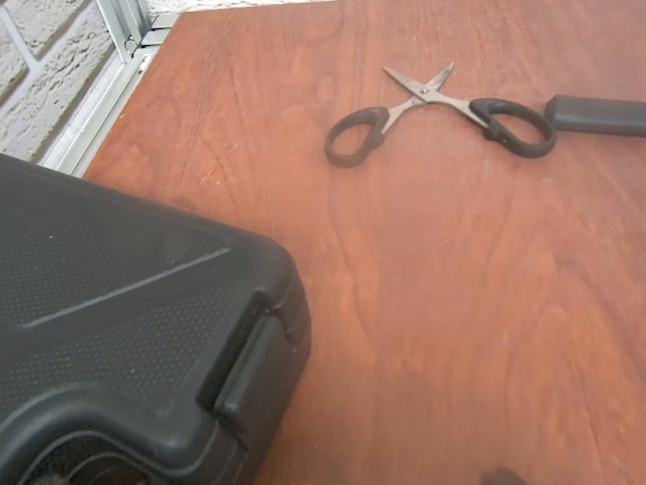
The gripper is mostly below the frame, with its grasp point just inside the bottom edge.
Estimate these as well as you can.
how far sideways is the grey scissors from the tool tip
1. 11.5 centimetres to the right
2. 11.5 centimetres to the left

1

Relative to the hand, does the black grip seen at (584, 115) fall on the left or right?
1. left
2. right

2

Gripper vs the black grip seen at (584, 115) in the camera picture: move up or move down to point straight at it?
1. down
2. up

2

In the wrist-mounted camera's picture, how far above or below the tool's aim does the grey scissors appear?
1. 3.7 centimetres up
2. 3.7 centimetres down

1

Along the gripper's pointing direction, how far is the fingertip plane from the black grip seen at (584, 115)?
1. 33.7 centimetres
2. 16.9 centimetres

2

